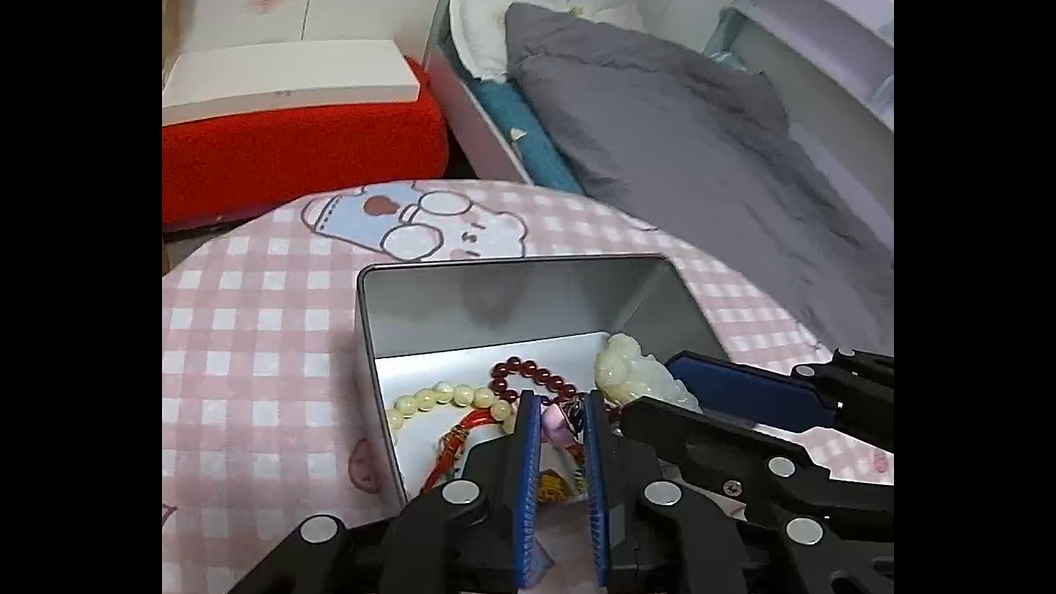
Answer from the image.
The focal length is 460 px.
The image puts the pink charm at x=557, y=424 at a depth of twelve centimetres.
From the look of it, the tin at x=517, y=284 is nineteen centimetres from the camera.
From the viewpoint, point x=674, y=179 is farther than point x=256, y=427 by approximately sixty-eight centimetres.
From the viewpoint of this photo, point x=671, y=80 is one hundred fifteen centimetres away.
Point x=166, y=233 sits eighty-nine centimetres from the camera.
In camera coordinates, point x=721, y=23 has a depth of one hundred fifty-two centimetres.
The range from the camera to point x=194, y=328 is eighteen centimetres.
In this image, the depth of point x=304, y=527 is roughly seven centimetres.
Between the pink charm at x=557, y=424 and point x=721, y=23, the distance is one hundred ninety-six centimetres.
